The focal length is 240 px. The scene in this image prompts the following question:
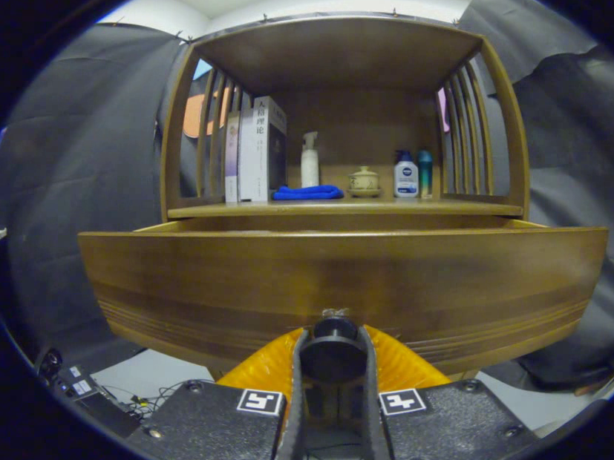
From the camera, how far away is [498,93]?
210 millimetres

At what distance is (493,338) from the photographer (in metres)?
0.117

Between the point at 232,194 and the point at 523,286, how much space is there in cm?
51.1

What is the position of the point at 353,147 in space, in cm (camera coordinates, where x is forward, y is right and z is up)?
(58.0, 11.6, 24.8)

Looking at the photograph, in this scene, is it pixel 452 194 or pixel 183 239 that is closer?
pixel 183 239

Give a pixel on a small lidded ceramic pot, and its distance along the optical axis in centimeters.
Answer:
(364, 180), 51.9 centimeters

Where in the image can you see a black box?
(79, 392)

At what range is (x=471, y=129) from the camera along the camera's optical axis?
0.334m

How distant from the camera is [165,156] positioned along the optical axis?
0.308 meters

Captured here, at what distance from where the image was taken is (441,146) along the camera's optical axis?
507mm

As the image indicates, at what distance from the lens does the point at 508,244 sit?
0.107 meters

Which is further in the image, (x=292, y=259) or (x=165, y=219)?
(x=165, y=219)

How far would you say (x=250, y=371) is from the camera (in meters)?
0.086

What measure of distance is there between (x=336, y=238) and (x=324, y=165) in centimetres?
52.0

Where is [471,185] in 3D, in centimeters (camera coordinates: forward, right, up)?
(39.0, 32.5, 10.5)

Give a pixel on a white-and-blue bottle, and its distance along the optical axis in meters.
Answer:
[406,174], 0.534 meters

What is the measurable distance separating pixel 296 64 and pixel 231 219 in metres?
0.422

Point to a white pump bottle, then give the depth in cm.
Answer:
(309, 161), 56.5 cm

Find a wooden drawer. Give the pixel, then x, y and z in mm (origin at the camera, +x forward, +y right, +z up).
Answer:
(342, 281), at (127, 19, -32)

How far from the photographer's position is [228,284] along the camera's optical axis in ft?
0.456

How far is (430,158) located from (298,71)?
0.416m

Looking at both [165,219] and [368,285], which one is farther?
[165,219]

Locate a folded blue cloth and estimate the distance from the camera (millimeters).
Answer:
[307, 193], 479 millimeters
